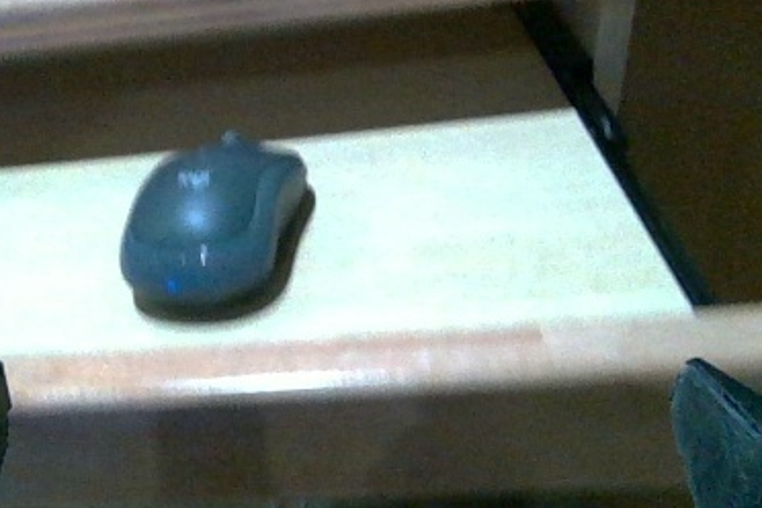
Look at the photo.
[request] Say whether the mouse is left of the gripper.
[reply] Yes.
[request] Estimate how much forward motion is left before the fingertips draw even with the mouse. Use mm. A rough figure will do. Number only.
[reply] 153
